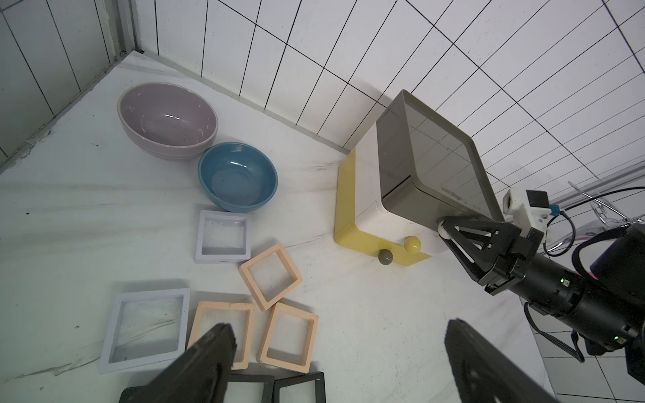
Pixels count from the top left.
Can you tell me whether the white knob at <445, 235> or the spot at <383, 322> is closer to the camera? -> The white knob at <445, 235>.
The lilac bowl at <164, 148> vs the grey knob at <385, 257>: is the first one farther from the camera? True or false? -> False.
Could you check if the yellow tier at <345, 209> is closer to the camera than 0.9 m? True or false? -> True.
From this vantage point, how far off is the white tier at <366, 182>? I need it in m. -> Roughly 0.397 m from the viewpoint.
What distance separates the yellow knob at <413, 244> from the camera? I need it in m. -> Roughly 0.383 m from the viewpoint.
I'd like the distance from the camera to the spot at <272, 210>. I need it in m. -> Around 0.406 m.
